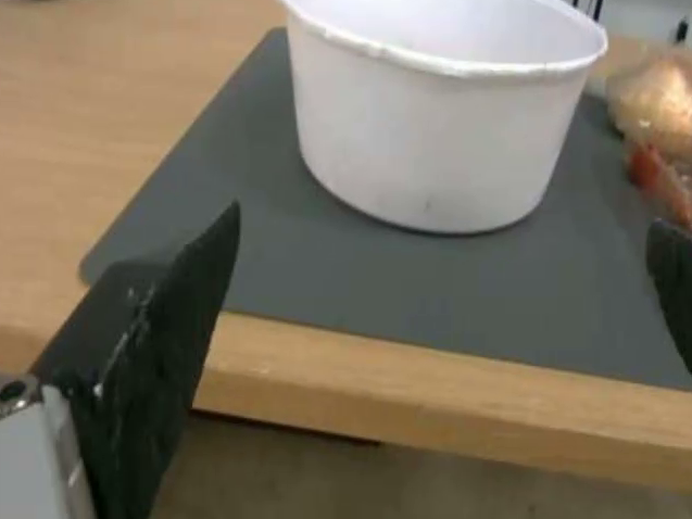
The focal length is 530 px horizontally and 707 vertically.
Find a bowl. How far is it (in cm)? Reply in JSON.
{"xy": [433, 89], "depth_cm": 28.3}
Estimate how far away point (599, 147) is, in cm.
47.0
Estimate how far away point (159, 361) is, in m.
0.09
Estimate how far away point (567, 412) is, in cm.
26.0
